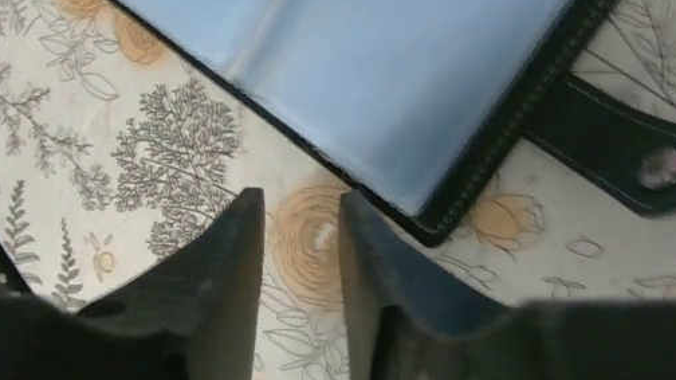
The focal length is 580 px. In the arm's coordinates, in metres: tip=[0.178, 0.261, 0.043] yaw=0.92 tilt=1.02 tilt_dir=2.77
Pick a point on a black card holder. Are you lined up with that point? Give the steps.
Black card holder: at (639, 155)
Spot straight below the gripper: (348, 198)
Error right in the picture ≈ 0.078 m
Error up in the picture ≈ 0.010 m
Picture right, in the arm's axes = (cos(yaw), sin(yaw)) = (cos(0.92), sin(0.92)) = (0.606, 0.796)
Picture up, in the arm's axes = (-sin(yaw), cos(yaw)) = (-0.796, 0.606)
Move = error right * picture right + error up * picture up = 0.078 * (0.606, 0.796) + 0.010 * (-0.796, 0.606) = (0.039, 0.068) m
New position = tip + move = (0.178, 0.261) + (0.039, 0.068) = (0.217, 0.329) m
Distance to move = sqrt(0.039^2 + 0.068^2) = 0.078 m
Lined up (within 0.02 m)? 0.078 >= 0.02, so no
